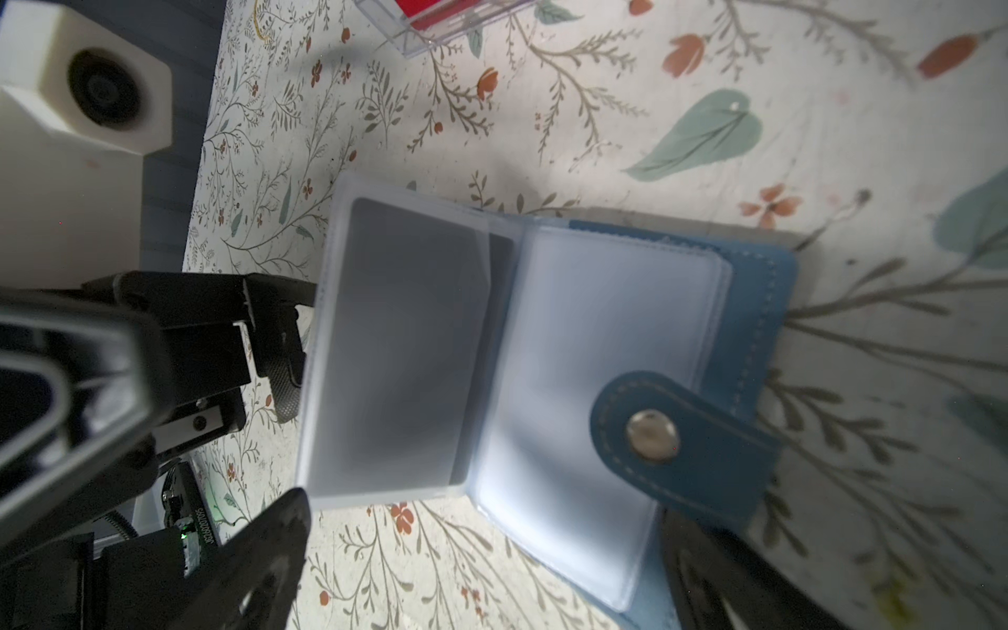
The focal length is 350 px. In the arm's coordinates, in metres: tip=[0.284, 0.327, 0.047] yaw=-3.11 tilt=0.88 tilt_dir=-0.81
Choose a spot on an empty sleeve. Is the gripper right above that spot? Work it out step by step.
Empty sleeve: at (573, 355)
Spot straight below the gripper: (530, 483)
Offset right in the picture ≈ 0.016 m
Offset up in the picture ≈ 0.039 m
Picture right, in the arm's axes = (cos(yaw), sin(yaw)) = (cos(-3.11), sin(-3.11)) = (-1.000, -0.032)
Picture up, in the arm's axes = (-sin(yaw), cos(yaw)) = (0.032, -1.000)
Move = offset right × picture right + offset up × picture up = 0.016 × (-1.000, -0.032) + 0.039 × (0.032, -1.000) = (-0.015, -0.040) m
New position = tip + move = (0.284, 0.327) + (-0.015, -0.040) = (0.269, 0.287) m
Length of the move = √((-0.015)² + (-0.040)²) = 0.043 m
Lined up (within 0.02 m)? 0.043 ≥ 0.02, so no
